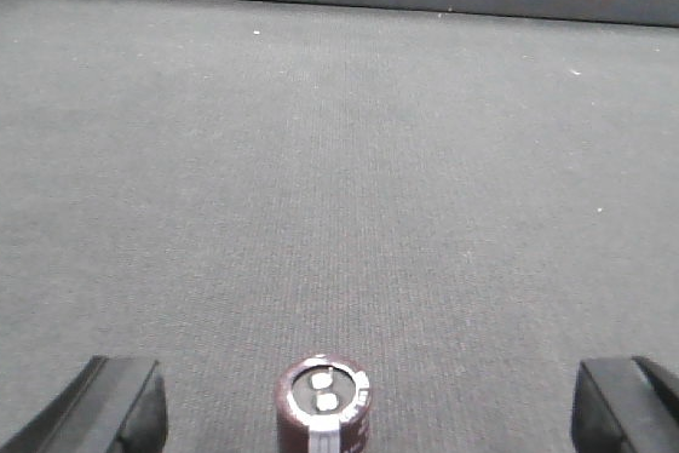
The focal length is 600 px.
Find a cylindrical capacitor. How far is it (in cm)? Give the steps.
Position in the image: (322, 394)
Edges: (277, 433), (367, 433)
Size in the image = 367 - 277 = 90 px
True size ≈ 2.6 cm
Distance = focal length · true size / size in the image = 600 · 2.6 / 90 = 17.3 cm
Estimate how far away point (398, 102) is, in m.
0.469
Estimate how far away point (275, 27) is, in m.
0.582
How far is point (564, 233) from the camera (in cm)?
34.2
